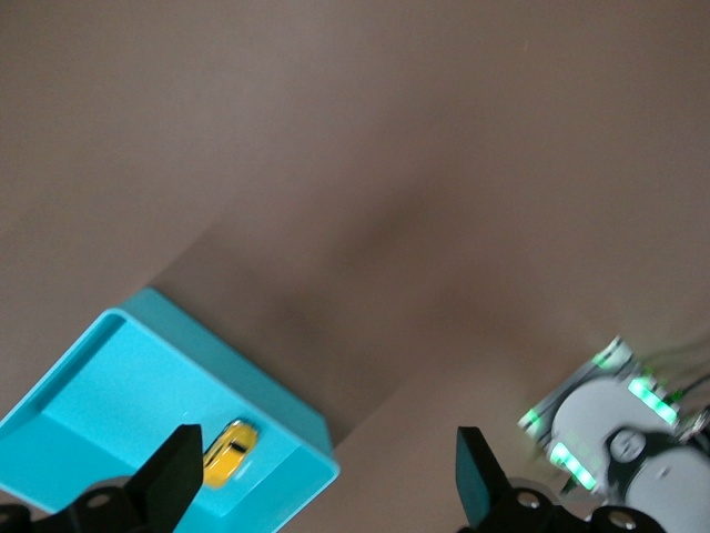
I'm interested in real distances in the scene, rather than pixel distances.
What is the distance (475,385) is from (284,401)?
27.6 cm

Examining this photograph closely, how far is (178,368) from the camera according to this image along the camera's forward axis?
1.794 ft

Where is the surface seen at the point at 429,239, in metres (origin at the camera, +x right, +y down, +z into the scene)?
(0.091, -0.041, 0.549)

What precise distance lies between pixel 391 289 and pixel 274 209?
7.06 inches

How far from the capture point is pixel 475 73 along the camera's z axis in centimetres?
49.7

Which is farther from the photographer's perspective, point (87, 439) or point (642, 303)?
point (642, 303)

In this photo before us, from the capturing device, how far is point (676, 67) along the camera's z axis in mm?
527

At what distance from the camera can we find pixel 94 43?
1.429 feet

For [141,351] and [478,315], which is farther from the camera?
[478,315]

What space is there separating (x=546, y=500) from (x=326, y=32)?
48.2cm

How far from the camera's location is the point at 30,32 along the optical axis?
1.397ft

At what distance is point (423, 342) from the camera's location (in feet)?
1.944

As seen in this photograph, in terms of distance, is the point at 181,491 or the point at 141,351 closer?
the point at 181,491

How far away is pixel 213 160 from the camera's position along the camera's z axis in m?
0.485

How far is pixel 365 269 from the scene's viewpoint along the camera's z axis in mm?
549

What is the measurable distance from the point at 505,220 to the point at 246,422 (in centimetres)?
43.6

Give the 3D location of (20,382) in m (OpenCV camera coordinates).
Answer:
(-0.419, 0.138, 0.529)
